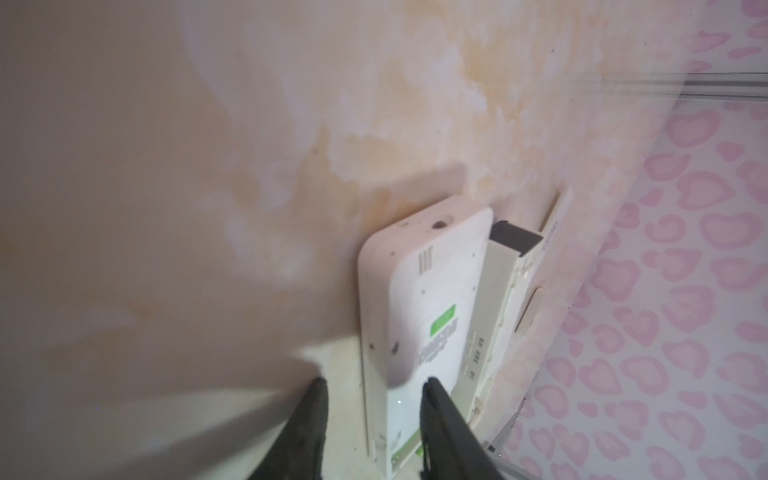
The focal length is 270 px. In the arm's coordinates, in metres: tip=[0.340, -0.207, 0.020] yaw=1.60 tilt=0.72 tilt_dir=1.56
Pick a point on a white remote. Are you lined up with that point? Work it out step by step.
White remote: pixel (428, 290)
Going straight down, the gripper lands at: (348, 368)
Offset right in the image: about 0.020 m
Offset up in the image: about 0.034 m
Image right, in the arm's axes = (cos(yaw), sin(yaw)) = (cos(1.60), sin(1.60)) = (-0.029, 1.000)
Image up, in the arm's axes = (-sin(yaw), cos(yaw)) = (-1.000, -0.029)
Move = offset right * image right + offset up * image up = 0.020 * (-0.029, 1.000) + 0.034 * (-1.000, -0.029) = (-0.035, 0.019) m
Goal = tip + move = (0.340, -0.207) + (-0.035, 0.019) = (0.305, -0.188) m
Length of the move = sqrt((-0.035)^2 + 0.019^2) = 0.040 m
Lined up (within 0.02 m)? 0.040 >= 0.02, so no
